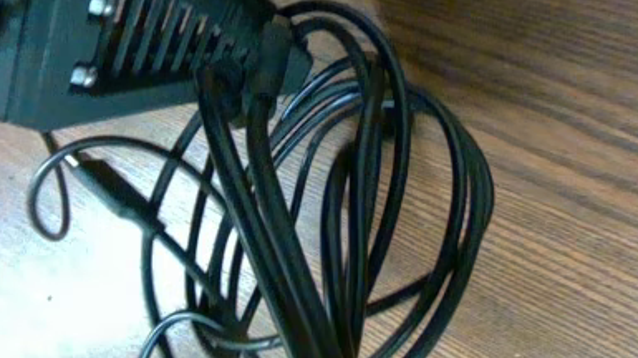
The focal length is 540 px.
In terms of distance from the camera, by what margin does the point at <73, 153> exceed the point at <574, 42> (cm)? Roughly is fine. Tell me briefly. The point at <73, 153> is 14 cm farther back.
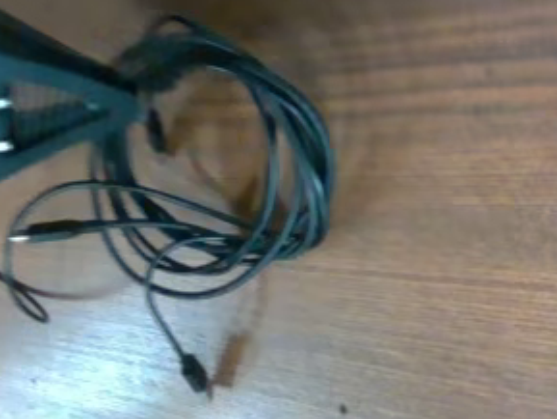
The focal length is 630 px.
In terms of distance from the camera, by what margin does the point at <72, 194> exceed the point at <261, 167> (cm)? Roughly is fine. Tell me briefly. The point at <72, 194> is 7 cm farther back.
